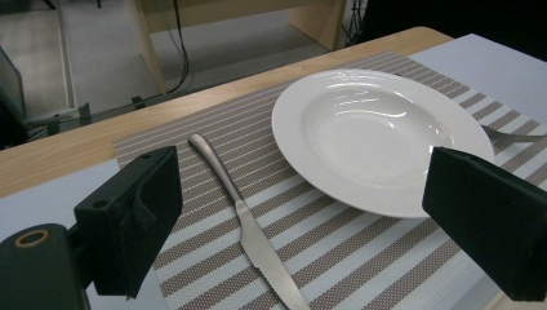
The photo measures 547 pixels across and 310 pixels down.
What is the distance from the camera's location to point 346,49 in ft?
1.697

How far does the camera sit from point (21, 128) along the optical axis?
1213mm

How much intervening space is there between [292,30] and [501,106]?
2066 mm

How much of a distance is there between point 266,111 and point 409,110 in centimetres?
16.9

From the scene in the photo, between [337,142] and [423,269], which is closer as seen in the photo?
[423,269]

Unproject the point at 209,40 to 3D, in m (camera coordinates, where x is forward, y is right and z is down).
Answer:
(2.063, -0.472, -0.845)

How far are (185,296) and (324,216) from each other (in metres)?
0.127

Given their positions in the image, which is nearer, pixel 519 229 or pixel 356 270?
pixel 519 229

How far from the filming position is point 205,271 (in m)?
0.211

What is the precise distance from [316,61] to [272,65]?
142.6 cm

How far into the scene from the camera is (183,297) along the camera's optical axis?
198 millimetres

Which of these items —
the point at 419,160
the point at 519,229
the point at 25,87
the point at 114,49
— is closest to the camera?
the point at 519,229

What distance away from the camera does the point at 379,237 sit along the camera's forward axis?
0.235m

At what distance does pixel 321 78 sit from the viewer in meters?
0.340

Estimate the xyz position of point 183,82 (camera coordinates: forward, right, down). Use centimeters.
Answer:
(169.3, -54.3, -44.2)

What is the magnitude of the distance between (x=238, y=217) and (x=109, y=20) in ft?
8.967

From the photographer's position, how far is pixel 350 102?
0.339m

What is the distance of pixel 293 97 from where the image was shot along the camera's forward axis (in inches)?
12.30

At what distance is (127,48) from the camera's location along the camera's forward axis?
1.975m

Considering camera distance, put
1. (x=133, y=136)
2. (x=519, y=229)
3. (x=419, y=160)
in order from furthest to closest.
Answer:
1. (x=133, y=136)
2. (x=419, y=160)
3. (x=519, y=229)

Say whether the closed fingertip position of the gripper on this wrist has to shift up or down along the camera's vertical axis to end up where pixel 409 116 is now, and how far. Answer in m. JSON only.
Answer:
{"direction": "up", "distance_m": 0.046}

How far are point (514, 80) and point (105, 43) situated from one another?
236.7cm

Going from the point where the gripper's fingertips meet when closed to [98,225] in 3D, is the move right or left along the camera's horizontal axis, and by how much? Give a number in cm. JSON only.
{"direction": "left", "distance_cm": 4.8}

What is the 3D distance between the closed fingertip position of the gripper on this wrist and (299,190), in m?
0.159

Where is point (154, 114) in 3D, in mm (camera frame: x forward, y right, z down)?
(366, -156, -53)

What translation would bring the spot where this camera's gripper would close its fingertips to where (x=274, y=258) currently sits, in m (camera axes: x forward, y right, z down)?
(0.106, -0.009, 0.079)

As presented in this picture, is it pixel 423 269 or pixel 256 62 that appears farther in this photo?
pixel 256 62
